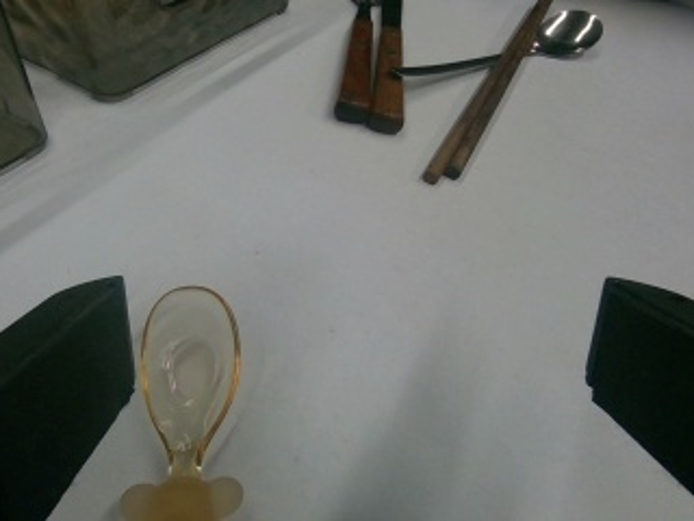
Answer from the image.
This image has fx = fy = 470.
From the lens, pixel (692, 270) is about 20.6 centimetres away.
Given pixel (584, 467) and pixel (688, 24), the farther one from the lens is pixel (688, 24).
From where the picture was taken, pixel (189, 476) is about 11.4 centimetres away.
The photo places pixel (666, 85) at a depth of 31.7 centimetres.
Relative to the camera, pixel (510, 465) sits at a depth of 13.7 centimetres.
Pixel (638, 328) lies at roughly 8.0 centimetres from the camera.
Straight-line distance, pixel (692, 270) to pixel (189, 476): 21.1 centimetres.
